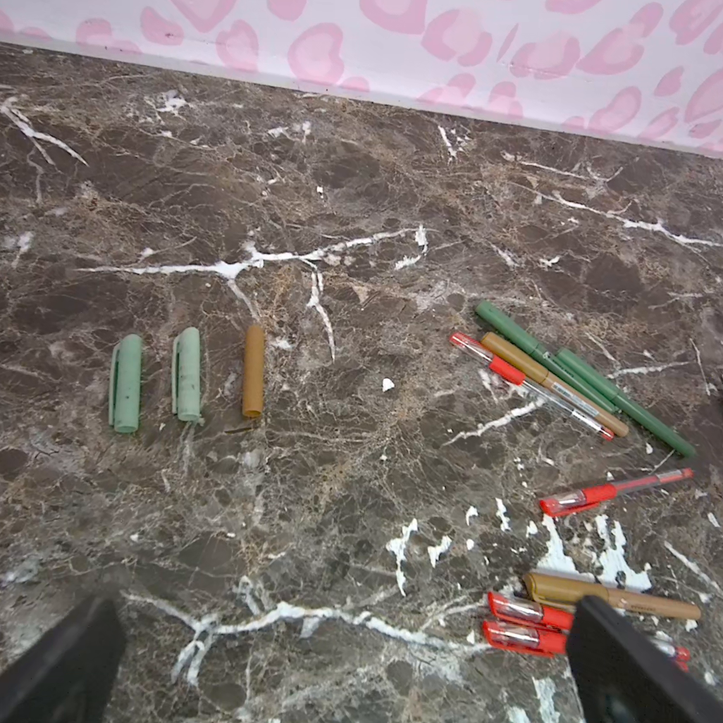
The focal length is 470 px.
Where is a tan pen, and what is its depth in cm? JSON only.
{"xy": [495, 344], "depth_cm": 38.1}
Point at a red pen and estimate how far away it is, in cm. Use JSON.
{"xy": [571, 502], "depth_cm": 34.4}
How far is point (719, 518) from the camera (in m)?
0.383
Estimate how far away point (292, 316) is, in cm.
35.4
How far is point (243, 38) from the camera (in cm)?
44.9
